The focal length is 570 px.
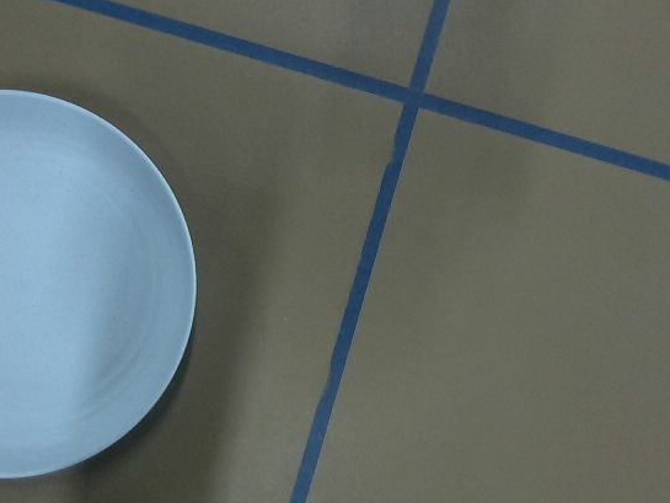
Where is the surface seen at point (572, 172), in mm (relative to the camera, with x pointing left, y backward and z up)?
(-157, -378, 52)

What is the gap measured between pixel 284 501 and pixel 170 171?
0.227m

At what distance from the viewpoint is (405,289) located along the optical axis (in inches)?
14.69

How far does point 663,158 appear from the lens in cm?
38.1

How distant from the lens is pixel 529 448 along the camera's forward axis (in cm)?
37.7

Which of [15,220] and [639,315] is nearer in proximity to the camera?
[15,220]

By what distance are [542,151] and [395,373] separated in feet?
0.576

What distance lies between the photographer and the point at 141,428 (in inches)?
14.44

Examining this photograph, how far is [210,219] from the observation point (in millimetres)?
368

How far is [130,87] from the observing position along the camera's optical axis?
0.365m

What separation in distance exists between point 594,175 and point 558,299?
0.281 feet

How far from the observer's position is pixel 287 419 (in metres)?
0.370

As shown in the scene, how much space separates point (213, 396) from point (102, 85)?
0.700 feet

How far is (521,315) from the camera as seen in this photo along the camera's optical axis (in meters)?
0.377

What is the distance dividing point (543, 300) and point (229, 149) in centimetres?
22.9

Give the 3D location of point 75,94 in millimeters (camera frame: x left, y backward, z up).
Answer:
(167, -364, 101)

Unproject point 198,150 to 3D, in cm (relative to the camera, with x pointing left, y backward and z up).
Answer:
(8.8, -36.7, 6.5)

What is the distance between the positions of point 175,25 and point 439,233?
218 millimetres

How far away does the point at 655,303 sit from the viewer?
0.380 m
